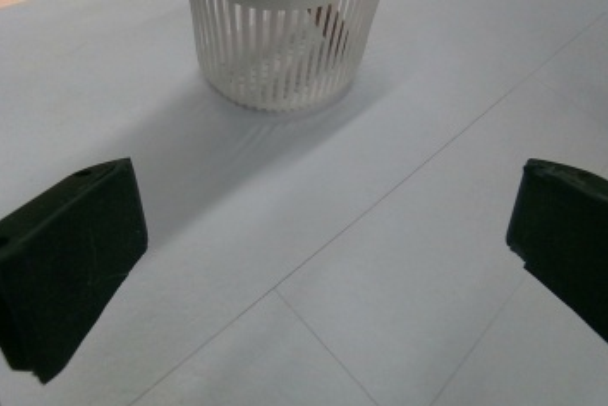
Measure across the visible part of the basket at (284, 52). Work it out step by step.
Real size ≈ 11.3 cm
Edge pixels: (198, 55), (361, 55)
Size in pixels = 361 - 198 = 163 px
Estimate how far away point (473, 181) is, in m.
0.257
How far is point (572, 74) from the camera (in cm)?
34.4
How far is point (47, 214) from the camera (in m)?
0.063
